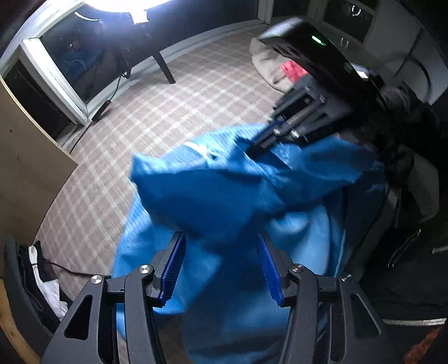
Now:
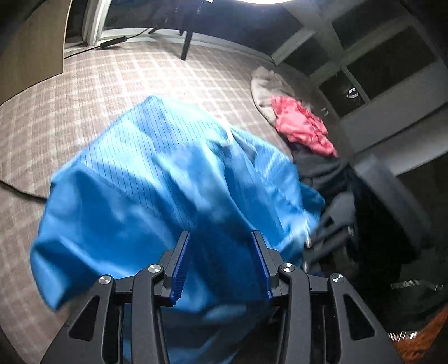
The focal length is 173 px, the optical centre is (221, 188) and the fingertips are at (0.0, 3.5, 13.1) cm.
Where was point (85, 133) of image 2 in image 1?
[124, 211]
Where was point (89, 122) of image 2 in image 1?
[123, 200]
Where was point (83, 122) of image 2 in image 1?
[118, 203]
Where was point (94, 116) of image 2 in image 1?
[124, 193]
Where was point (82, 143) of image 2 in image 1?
[126, 221]
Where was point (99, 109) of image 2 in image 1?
[124, 184]
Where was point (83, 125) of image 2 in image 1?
[120, 205]
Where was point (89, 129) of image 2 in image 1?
[125, 207]
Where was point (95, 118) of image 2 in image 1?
[126, 194]
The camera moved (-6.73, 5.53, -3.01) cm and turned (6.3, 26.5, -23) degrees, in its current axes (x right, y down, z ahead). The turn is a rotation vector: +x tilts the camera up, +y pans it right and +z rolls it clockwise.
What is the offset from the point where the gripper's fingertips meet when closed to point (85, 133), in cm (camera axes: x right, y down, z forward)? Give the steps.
In image 1: (124, 211)
Lens distortion: too large to triangulate
Estimated depth ≈ 18.7 cm
Right of the camera ≈ -20.2 cm
Down from the camera ≈ -8.3 cm
From the fingertips = (right, down, depth) - fingertips = (-20.2, -8.3, 18.7) - (0.0, 3.5, 13.1) = (-20.2, -11.8, 5.6) cm
Between the fingers? no
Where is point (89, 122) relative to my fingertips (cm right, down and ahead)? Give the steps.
In image 1: (123, 200)
Lens distortion: too large to triangulate
Estimated depth ≈ 19.3 cm
Right of the camera ≈ -20.4 cm
Down from the camera ≈ -10.3 cm
From the fingertips = (right, down, depth) - fingertips = (-20.4, -10.3, 19.3) - (0.0, 3.5, 13.1) = (-20.4, -13.8, 6.2) cm
Between the fingers? no
